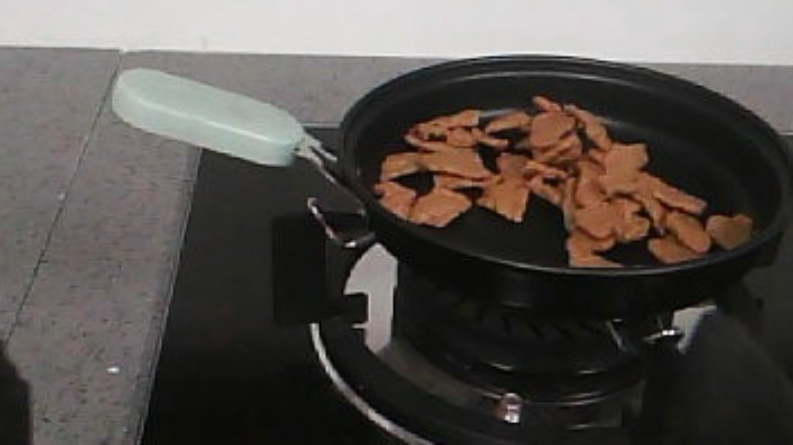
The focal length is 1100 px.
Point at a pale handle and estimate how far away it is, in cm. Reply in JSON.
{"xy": [187, 111], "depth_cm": 36.3}
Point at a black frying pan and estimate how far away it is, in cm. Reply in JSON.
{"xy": [713, 149], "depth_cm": 44.4}
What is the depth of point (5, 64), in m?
0.660
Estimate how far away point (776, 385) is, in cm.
9.7
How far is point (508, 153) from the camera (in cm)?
44.3
